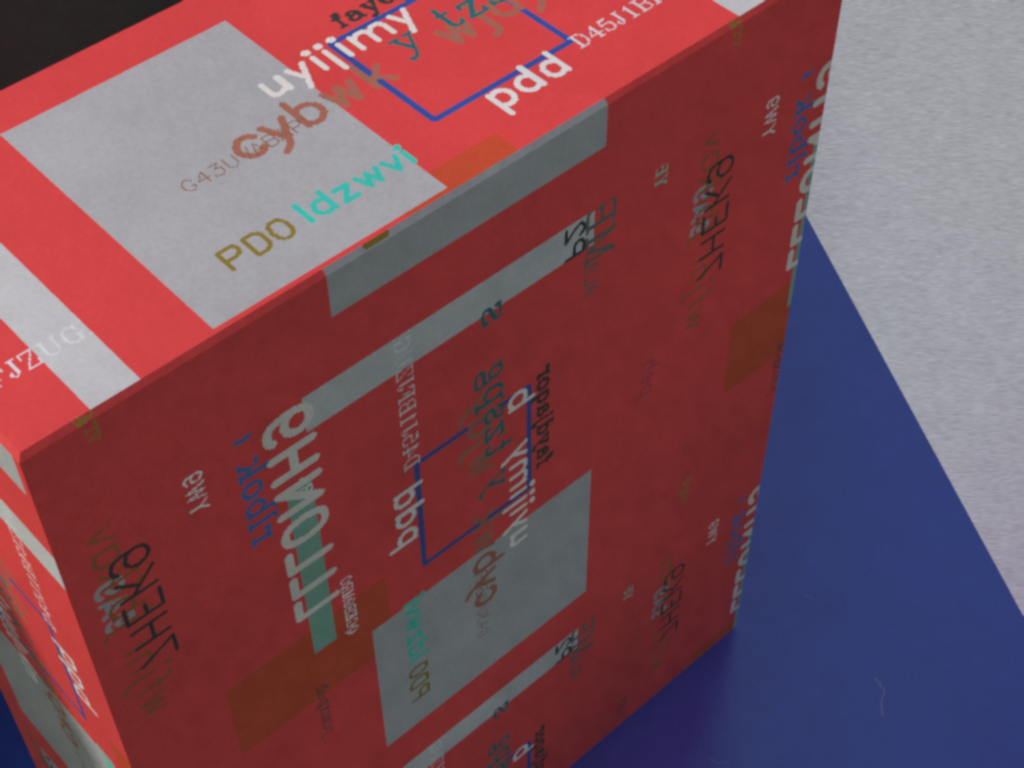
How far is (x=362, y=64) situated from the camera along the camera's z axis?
0.820ft

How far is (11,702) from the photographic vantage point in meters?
0.33

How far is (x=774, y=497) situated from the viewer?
44.4cm

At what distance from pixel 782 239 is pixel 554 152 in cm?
8.2

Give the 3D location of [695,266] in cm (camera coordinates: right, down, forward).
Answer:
(3.2, -2.1, 29.2)

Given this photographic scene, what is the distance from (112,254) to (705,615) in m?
0.21

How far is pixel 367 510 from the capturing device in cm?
26.2

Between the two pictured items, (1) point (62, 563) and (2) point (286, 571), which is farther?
(2) point (286, 571)

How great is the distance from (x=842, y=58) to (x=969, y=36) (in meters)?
0.17

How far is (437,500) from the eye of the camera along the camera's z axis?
0.28 metres

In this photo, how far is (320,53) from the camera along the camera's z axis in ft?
0.83

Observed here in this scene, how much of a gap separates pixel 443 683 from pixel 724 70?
0.13 meters

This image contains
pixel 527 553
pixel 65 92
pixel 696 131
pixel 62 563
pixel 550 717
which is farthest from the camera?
pixel 550 717

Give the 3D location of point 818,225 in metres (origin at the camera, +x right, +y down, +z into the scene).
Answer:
(0.346, -0.179, 1.869)

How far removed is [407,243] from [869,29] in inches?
78.13

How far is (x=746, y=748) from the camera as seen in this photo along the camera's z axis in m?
0.40

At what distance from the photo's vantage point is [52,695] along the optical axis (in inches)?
11.04

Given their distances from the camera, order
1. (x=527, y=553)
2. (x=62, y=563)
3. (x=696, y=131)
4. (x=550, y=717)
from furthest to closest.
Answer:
(x=550, y=717) → (x=527, y=553) → (x=696, y=131) → (x=62, y=563)

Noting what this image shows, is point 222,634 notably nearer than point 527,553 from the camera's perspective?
Yes

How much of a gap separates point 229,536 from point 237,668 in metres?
0.03

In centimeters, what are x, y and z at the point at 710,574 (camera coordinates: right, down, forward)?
(4.6, 4.4, 38.4)

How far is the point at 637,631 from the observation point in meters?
0.37

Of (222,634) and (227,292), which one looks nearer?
(227,292)
